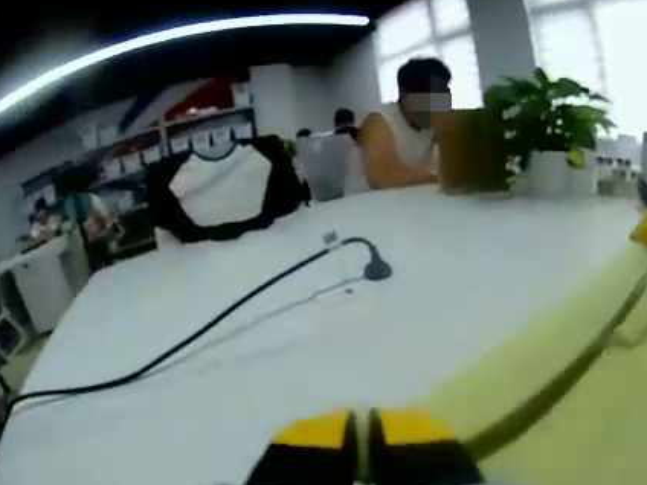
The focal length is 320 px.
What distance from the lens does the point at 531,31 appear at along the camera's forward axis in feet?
5.759

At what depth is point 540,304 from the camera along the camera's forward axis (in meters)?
0.264

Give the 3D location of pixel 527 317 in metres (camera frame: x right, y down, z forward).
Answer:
(0.190, 0.069, 0.249)

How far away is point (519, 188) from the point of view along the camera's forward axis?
2.647ft

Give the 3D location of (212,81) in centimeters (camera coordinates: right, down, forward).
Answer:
(-183.0, -257.2, 443.1)

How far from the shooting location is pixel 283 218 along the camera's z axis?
0.869 meters

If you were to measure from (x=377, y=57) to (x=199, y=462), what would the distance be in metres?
4.610

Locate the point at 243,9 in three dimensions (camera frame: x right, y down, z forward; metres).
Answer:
(-1.029, -2.709, 2.910)

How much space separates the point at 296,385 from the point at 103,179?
517.0cm

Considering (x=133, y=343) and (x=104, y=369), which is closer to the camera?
(x=104, y=369)

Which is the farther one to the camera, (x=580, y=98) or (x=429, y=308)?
(x=580, y=98)

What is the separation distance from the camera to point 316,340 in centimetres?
29.3

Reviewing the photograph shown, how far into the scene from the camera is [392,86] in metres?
3.698

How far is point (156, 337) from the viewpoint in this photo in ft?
1.128

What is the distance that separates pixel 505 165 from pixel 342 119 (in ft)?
6.264

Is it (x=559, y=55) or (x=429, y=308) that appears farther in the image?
(x=559, y=55)

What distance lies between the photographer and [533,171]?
0.715m

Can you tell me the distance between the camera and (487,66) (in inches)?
90.41

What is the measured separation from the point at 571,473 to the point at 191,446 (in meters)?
0.240

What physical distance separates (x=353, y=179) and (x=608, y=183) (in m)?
0.934

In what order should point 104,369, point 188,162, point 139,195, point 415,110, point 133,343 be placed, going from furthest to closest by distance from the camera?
point 139,195 → point 415,110 → point 188,162 → point 133,343 → point 104,369

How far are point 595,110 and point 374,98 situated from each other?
3958 millimetres

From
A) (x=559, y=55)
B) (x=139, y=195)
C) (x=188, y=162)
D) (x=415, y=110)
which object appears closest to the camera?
(x=188, y=162)
